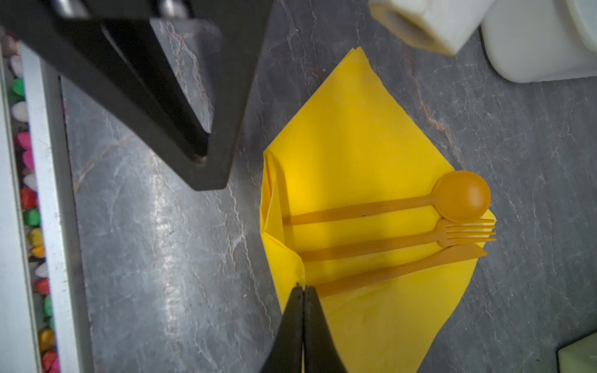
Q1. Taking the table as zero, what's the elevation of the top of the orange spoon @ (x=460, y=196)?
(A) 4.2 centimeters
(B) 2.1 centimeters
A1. B

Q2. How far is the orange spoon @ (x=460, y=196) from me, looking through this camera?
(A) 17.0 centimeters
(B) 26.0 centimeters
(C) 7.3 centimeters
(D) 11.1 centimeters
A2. A

